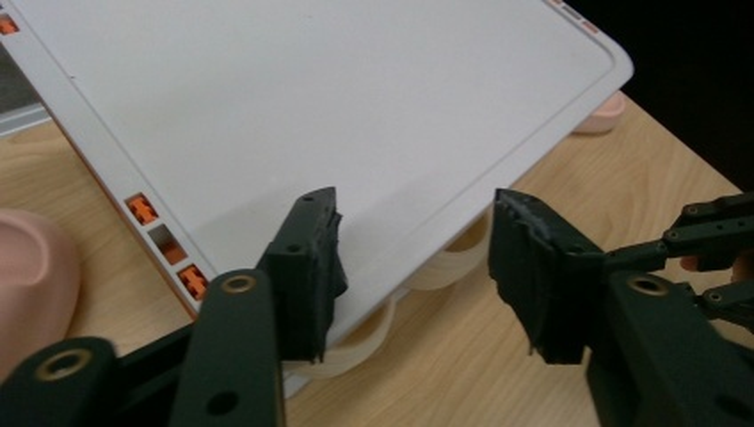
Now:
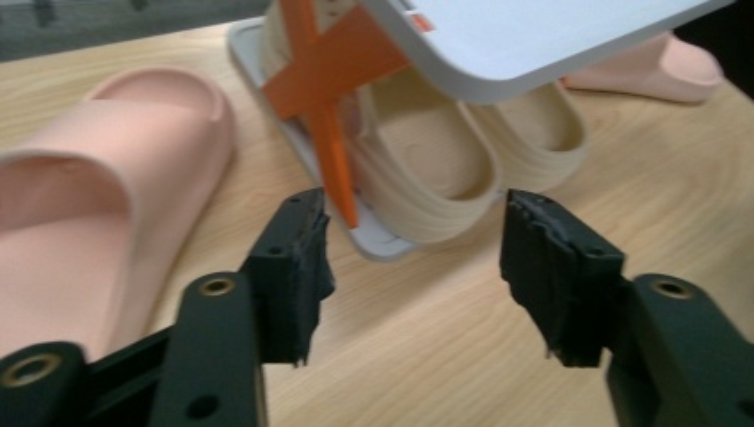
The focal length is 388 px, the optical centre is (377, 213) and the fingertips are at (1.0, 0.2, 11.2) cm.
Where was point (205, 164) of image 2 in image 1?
[38, 325]
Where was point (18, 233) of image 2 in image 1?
out of view
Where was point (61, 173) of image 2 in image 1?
out of view
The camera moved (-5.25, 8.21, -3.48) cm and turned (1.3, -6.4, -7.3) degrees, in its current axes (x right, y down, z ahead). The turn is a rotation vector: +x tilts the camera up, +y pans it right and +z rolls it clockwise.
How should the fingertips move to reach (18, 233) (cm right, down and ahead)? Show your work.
Match in image 1: out of view, so can't triangulate
Estimated depth ≈ 21.5 cm
Right of the camera ≈ -20.1 cm
Down from the camera ≈ 1.1 cm
From the fingertips = (right, down, depth) - fingertips = (-20.1, 1.1, 21.5) - (1.0, 0.2, 11.2) = (-21.1, 0.9, 10.3) cm
Would closing now pinch that exact spot? no
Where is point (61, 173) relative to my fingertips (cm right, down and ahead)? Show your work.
Match in image 1: out of view, so can't triangulate
Estimated depth ≈ 24.1 cm
Right of the camera ≈ -19.9 cm
Down from the camera ≈ -2.5 cm
From the fingertips = (right, down, depth) - fingertips = (-19.9, -2.5, 24.1) - (1.0, 0.2, 11.2) = (-20.9, -2.7, 12.9) cm
Would closing now pinch that exact spot? no
